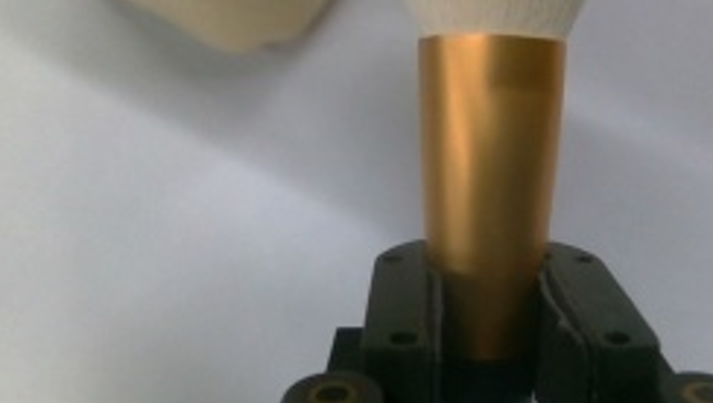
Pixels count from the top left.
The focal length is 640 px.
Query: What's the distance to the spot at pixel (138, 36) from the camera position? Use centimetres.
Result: 17.6 centimetres
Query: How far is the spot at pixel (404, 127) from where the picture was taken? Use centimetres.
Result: 15.6 centimetres
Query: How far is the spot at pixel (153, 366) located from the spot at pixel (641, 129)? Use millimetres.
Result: 130 millimetres
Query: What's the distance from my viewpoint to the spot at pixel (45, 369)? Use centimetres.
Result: 16.4 centimetres
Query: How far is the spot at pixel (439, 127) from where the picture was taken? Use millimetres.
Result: 75 millimetres
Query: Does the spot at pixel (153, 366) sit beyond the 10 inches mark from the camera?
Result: no
